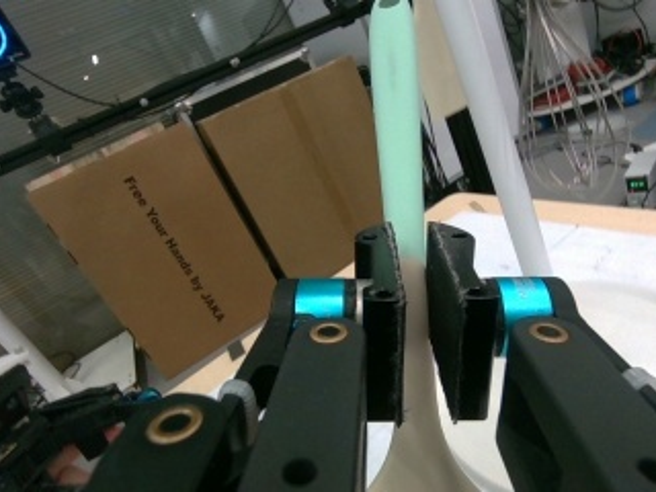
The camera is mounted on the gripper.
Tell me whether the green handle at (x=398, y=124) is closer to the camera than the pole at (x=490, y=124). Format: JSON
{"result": true}
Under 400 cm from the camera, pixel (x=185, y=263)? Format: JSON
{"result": true}
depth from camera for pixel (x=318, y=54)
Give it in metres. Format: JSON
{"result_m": 2.374}
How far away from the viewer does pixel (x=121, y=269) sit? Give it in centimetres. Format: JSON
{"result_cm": 184.7}
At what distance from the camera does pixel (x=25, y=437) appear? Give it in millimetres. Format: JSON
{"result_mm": 332}
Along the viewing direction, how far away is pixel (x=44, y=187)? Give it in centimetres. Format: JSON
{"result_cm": 170.3}
